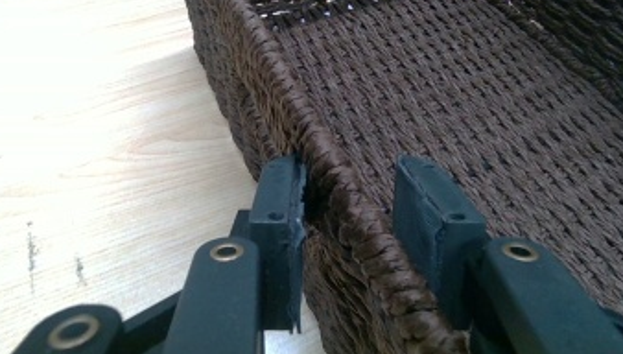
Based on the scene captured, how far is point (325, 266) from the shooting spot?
117mm

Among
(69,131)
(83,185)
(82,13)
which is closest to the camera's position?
(83,185)

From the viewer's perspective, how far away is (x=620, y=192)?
0.224 m

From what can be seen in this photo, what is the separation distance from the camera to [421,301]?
7.0 centimetres

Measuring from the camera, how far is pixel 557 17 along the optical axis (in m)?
0.285

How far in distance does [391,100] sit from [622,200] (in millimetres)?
139

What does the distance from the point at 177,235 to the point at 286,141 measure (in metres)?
0.120

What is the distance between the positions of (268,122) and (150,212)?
0.113 metres

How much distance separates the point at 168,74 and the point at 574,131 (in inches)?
10.71

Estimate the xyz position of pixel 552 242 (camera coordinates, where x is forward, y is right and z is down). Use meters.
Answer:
(0.204, 0.122, 0.033)

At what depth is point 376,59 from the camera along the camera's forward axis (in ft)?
0.910

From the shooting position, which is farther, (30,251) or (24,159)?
(24,159)

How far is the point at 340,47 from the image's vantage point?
11.12 inches

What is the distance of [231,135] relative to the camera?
251 mm

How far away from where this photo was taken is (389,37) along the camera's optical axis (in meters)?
0.291

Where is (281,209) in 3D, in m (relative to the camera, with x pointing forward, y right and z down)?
(0.079, -0.006, 0.006)

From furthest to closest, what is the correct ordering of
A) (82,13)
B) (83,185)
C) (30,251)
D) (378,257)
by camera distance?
(82,13) > (83,185) > (30,251) > (378,257)

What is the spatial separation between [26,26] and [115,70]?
3.89 inches

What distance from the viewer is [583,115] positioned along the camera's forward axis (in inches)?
10.13

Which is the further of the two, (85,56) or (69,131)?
(85,56)

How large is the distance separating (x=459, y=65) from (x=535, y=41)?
0.069 meters

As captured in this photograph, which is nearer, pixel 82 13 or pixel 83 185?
pixel 83 185

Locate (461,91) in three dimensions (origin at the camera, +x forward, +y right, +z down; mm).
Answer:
(265, 100, -57)
